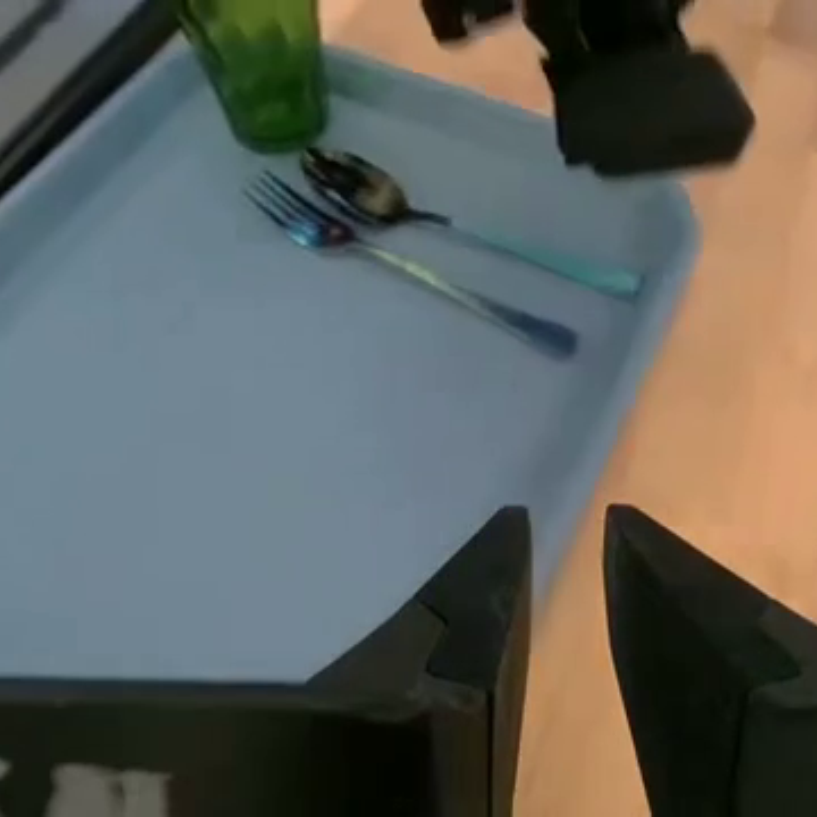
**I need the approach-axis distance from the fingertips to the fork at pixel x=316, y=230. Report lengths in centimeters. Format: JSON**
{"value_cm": 33.7}

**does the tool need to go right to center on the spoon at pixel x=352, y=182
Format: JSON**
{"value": false}

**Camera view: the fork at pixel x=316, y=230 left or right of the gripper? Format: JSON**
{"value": "left"}

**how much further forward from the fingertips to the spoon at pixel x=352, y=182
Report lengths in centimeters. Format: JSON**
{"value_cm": 35.9}

